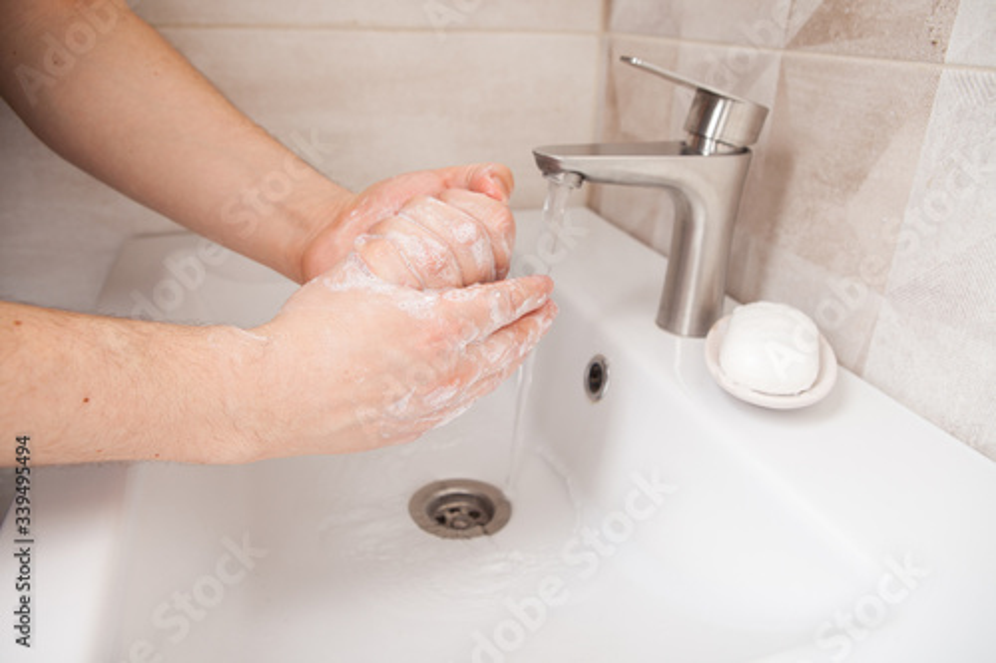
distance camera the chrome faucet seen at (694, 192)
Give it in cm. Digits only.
58.1

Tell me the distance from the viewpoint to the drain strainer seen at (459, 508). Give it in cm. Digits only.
65.6

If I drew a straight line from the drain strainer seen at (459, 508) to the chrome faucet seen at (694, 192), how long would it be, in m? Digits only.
0.244

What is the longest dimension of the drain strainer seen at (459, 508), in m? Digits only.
0.064

